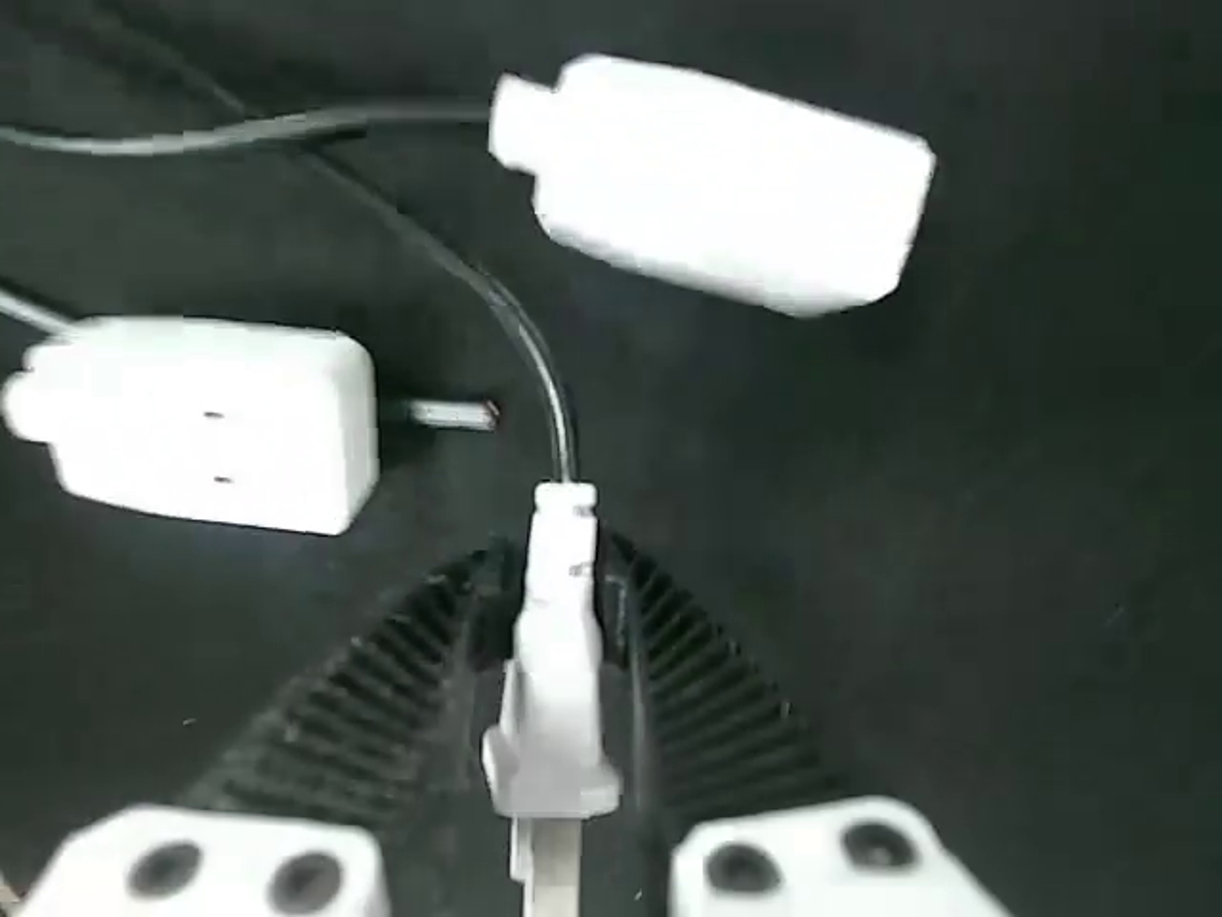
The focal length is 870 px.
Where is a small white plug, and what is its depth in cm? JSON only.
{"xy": [193, 419], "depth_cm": 14.3}
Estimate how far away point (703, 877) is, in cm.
7.3
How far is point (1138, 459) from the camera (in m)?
0.163
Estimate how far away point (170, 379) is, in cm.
14.0
